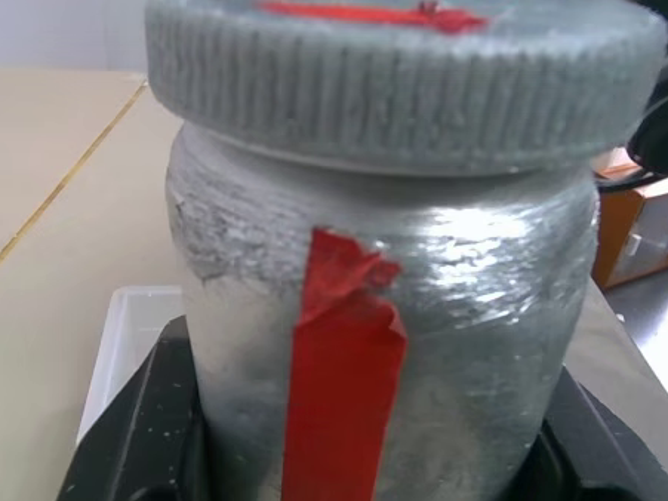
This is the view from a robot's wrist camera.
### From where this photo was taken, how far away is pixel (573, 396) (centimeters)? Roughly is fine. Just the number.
7

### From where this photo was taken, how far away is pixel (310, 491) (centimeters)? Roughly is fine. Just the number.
6

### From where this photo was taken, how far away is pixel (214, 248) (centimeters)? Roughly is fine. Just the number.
6

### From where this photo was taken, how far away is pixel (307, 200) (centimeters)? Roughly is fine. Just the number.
5

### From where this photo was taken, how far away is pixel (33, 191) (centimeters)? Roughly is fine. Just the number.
39

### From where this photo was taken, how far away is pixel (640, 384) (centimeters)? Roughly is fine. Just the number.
30

